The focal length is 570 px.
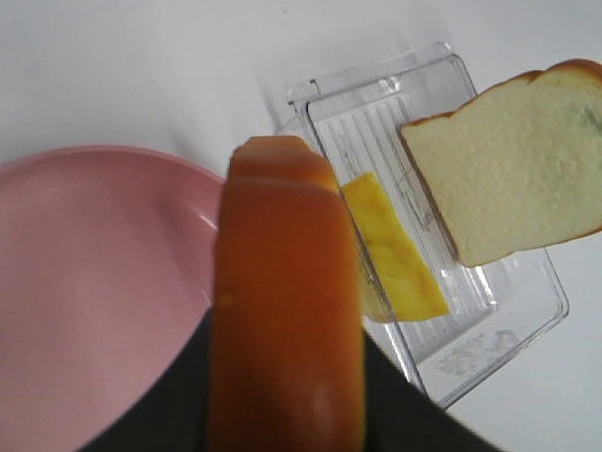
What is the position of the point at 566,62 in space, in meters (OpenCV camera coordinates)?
(0.147, -0.091, 0.320)

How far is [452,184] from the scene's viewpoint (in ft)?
1.251

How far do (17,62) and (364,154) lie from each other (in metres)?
0.216

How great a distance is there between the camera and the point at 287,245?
2.97 inches

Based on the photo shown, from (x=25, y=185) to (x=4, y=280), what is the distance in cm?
4.5

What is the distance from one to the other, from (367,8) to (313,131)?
150 millimetres

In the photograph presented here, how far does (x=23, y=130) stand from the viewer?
28.2cm

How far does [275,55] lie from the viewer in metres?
0.364

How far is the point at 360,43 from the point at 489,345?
0.724ft

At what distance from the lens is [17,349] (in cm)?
25.9

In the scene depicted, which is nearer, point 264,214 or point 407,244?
point 264,214

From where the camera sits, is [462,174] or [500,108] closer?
[500,108]

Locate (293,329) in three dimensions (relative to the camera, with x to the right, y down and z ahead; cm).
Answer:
(-0.1, 1.3, 7.0)

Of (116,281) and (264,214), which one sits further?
(116,281)

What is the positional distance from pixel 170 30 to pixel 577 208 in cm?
25.8

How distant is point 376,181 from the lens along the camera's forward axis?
0.287m

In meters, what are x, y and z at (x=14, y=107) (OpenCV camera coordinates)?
(-0.146, -0.060, 0.282)

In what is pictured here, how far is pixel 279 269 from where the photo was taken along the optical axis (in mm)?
73

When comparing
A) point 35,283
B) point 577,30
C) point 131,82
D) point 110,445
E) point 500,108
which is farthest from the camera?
point 577,30

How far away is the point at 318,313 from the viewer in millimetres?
72

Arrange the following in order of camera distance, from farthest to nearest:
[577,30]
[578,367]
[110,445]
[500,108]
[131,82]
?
[577,30] > [578,367] > [500,108] > [131,82] > [110,445]

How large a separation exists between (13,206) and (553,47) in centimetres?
45.7

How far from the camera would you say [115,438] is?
72 millimetres
